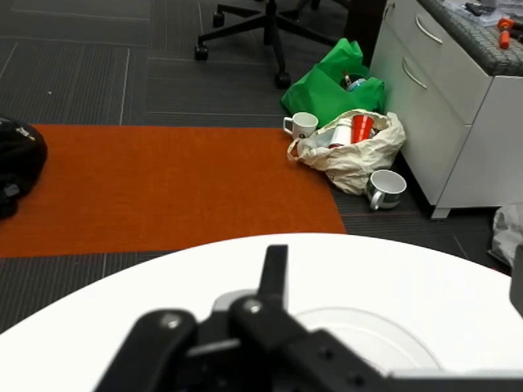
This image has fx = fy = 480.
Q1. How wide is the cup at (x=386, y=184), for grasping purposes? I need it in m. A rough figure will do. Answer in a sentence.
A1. The breadth of the cup at (x=386, y=184) is about 0.1 meters.

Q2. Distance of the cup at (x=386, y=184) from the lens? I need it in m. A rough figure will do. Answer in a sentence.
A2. The camera sees the cup at (x=386, y=184) at a depth of 1.6 meters.

